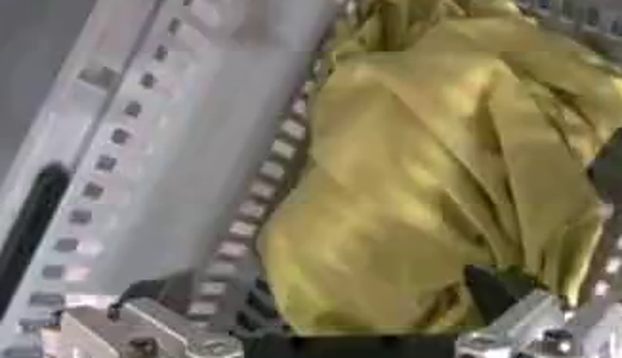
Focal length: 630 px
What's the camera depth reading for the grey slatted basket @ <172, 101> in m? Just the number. 0.35
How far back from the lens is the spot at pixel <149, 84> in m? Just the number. 0.33
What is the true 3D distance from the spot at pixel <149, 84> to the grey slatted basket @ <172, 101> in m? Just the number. 0.02
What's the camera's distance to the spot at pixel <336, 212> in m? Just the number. 0.40
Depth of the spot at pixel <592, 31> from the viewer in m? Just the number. 0.41
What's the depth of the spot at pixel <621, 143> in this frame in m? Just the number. 0.43
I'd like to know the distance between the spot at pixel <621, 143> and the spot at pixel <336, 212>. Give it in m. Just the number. 0.20
